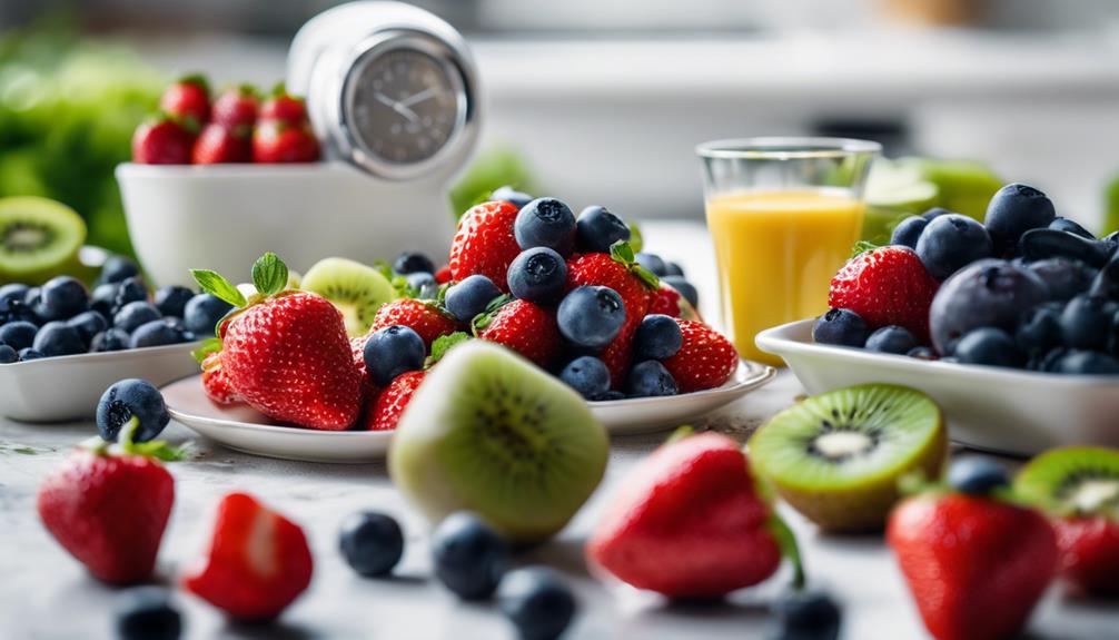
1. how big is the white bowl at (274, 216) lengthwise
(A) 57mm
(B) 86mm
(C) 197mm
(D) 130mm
D
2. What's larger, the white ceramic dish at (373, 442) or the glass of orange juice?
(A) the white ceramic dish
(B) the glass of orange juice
A
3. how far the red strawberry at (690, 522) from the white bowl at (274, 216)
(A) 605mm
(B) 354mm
B
